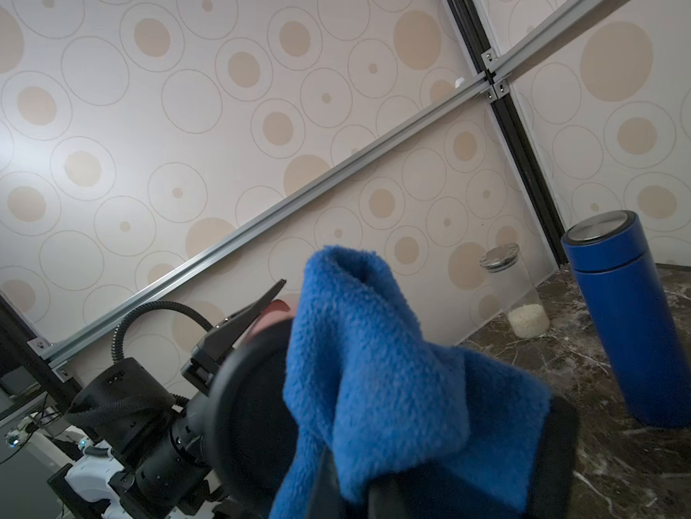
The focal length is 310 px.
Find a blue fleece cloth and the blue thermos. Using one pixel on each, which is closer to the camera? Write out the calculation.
Blue fleece cloth: pixel (372, 364), depth ~ 7.6 cm
Blue thermos: pixel (630, 322), depth ~ 30.7 cm
Comparison: 7.6 < 30.7
Closer to the camera: blue fleece cloth
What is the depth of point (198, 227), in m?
0.614
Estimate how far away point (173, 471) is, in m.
0.277
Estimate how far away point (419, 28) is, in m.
0.648
